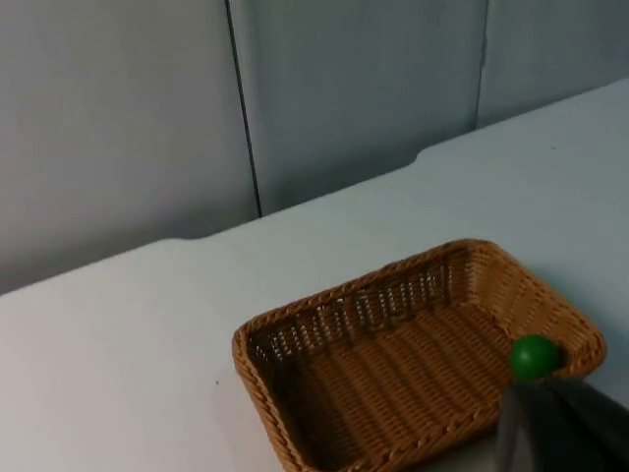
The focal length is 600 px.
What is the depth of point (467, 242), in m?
0.629
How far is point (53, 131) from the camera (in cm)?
70.5
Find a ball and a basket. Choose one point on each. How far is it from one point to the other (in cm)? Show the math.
Ball: at (534, 356), depth: about 52.7 cm
Basket: at (343, 296), depth: about 59.6 cm
Gap across the image: about 16.9 cm
Depth gap = 59.6 - 52.7 = 6.9 cm
Straight-line distance = sqrt(gap across the image^2 + depth gap^2) = sqrt(16.9^2 + 6.9^2) = 18.3 cm
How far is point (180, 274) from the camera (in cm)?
74.4
